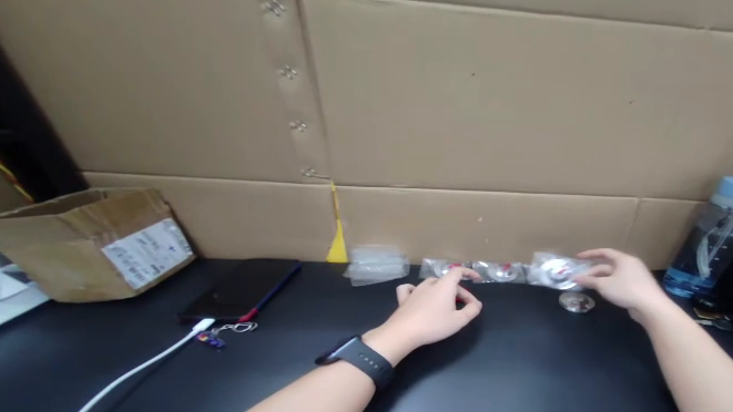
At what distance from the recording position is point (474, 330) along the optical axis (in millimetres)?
399

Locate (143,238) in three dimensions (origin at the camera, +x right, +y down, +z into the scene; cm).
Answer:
(-27.2, 6.4, 57.7)

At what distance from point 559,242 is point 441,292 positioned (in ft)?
0.91

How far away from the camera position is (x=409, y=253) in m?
0.58

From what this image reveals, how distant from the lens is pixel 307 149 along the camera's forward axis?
534 mm

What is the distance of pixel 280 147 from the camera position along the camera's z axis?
53.7cm

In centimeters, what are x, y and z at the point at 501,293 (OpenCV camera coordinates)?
(18.7, 16.7, 46.3)

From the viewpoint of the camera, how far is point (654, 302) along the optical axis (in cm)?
28.3

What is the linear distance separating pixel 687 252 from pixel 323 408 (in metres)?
0.55

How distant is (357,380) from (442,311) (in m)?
0.12

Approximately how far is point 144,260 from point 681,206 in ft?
2.53

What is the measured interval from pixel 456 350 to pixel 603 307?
243 mm

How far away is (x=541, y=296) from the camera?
1.473 ft

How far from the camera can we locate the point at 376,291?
20.35 inches

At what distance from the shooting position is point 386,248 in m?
0.58

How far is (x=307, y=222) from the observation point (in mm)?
589

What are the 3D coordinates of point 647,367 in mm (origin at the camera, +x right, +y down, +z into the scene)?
(323, 254, 304)
